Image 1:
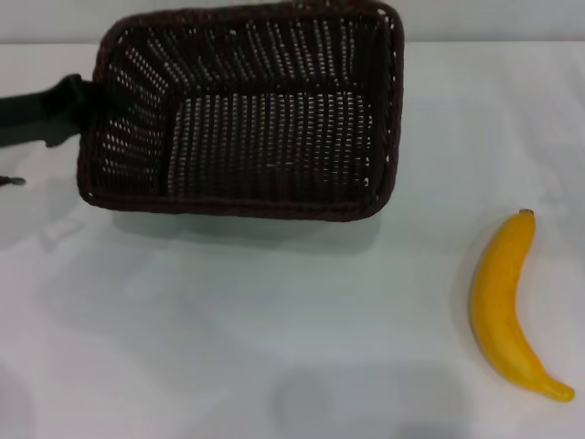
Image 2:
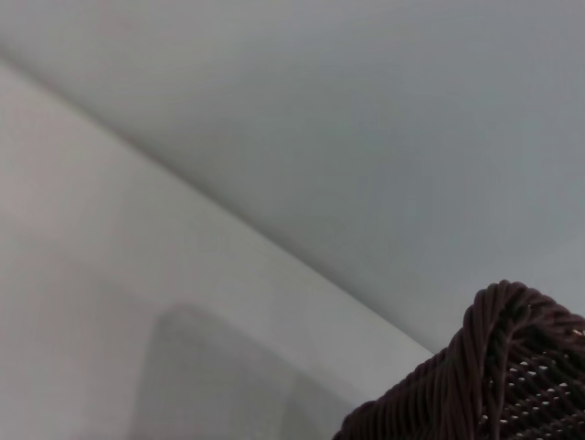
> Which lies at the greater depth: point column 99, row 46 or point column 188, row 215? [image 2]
Point column 188, row 215
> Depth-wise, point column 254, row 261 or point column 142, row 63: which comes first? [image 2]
Point column 142, row 63
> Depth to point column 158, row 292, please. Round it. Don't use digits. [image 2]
Thirteen inches
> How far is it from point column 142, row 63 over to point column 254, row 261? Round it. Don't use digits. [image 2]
Six inches
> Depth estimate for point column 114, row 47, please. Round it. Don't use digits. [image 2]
Thirteen inches
